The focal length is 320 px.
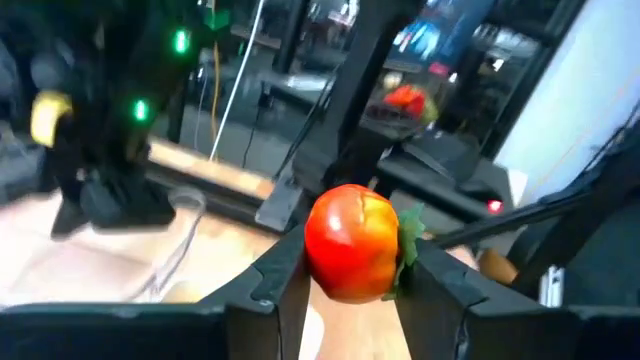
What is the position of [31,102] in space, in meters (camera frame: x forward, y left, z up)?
(0.188, 0.171, 0.048)

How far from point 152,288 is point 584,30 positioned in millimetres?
3540

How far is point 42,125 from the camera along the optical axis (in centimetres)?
19.3

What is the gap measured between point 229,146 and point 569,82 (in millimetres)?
2967

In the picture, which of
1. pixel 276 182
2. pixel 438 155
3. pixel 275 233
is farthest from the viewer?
pixel 438 155

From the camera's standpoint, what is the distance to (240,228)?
1.656ft

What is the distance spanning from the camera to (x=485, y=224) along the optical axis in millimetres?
473

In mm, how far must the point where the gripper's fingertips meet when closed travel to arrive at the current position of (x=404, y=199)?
732

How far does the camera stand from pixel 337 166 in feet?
1.49

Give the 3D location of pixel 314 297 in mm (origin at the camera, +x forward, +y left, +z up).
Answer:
(429, 11, -151)

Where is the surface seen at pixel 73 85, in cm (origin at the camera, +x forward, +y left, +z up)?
(19.7, 15.3, 6.0)

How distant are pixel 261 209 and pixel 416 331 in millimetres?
467

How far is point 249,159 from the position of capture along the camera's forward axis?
2.73 m

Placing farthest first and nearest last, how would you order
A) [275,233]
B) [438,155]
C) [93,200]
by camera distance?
[438,155] > [275,233] > [93,200]

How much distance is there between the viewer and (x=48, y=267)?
340mm

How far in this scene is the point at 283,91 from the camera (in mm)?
924

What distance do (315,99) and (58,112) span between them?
73.5 cm

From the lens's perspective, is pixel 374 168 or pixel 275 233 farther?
pixel 374 168

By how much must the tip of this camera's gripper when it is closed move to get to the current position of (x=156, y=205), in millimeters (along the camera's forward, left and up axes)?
(124, 131, 3)

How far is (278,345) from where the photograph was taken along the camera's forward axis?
6.2cm

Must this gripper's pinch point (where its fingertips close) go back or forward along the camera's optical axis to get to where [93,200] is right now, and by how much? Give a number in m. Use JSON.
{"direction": "forward", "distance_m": 0.103}

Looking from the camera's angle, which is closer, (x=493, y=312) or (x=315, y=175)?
(x=493, y=312)

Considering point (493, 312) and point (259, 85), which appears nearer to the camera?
point (493, 312)

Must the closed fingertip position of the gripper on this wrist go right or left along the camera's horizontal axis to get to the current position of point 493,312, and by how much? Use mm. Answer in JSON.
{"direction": "right", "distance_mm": 20}

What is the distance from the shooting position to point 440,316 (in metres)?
0.07

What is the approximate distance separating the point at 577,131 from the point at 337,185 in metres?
3.10

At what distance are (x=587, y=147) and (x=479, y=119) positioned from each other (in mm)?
968
